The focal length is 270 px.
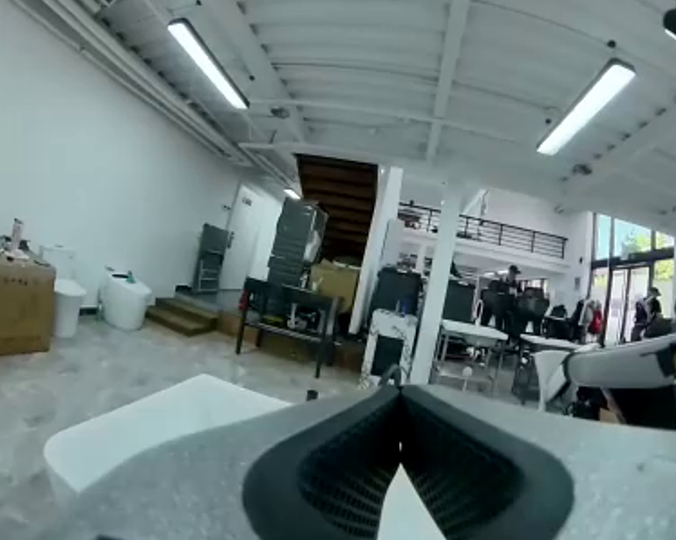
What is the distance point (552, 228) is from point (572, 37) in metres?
7.077

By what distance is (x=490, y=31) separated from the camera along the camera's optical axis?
4.128ft

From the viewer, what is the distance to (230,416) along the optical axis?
3.412 feet

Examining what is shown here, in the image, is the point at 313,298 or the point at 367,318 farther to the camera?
the point at 367,318

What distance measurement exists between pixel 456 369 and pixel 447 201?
2.084m

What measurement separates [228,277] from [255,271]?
2.143 ft

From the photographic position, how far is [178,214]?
382.6 centimetres

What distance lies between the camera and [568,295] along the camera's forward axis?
6374 mm

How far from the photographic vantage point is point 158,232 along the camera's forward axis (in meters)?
3.555

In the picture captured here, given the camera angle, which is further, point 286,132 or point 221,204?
point 221,204

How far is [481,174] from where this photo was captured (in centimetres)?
303.4

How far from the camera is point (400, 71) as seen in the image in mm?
1988

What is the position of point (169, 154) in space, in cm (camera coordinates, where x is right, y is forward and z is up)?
(-234.4, 334.3, 150.1)

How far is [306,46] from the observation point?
196.1 cm

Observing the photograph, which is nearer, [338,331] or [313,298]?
[313,298]

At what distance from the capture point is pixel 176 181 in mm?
3619

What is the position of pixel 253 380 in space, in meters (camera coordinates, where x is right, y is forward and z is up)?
(-0.814, 2.531, -1.040)

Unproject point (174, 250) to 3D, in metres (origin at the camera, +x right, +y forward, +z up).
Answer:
(-2.461, 3.926, 0.265)

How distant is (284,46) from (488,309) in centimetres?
402.8

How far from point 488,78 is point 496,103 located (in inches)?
13.14

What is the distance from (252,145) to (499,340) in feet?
13.606

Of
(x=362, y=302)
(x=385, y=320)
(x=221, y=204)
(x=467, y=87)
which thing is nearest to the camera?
(x=467, y=87)

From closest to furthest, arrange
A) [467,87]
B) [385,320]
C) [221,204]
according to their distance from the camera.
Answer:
[467,87], [385,320], [221,204]
